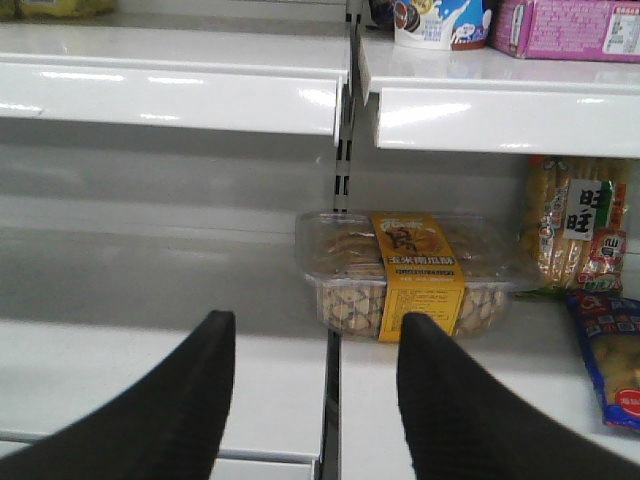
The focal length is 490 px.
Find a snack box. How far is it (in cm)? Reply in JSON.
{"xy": [338, 260], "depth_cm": 49.5}
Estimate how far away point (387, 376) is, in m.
0.471
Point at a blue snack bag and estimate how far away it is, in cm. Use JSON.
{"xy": [607, 319], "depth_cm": 50.9}
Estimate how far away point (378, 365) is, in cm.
48.3
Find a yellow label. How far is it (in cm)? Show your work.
Position in the image: (425, 279)
Edges: (387, 277), (462, 272)
Apparent span = sqrt((462 - 387)**2 + (277 - 272)**2) = 75 px
Physical span ~ 7.3 cm
Distance = focal length * physical span / apparent span = 490 * 7.3 / 75 = 47.7 cm
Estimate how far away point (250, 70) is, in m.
0.259
